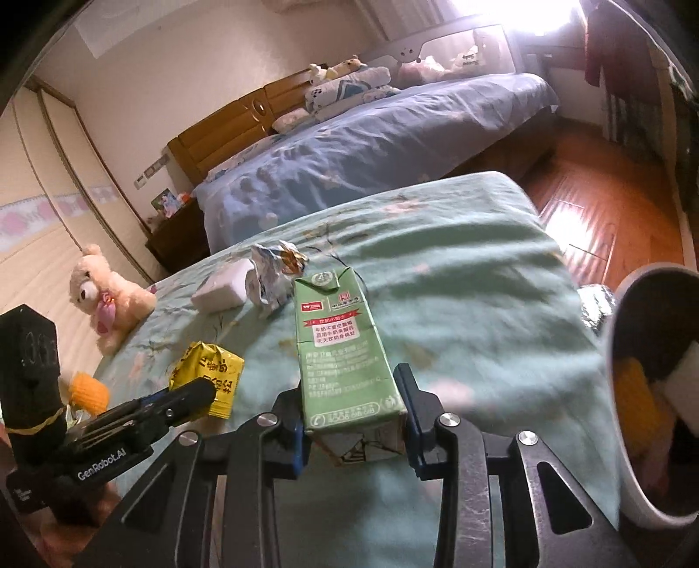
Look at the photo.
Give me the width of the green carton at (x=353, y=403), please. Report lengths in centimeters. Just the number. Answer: 3.1
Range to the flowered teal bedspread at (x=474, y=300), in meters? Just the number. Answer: 0.154
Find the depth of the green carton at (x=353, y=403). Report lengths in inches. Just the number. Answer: 3.2
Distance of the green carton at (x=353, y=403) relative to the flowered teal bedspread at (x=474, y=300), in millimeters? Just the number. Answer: 110
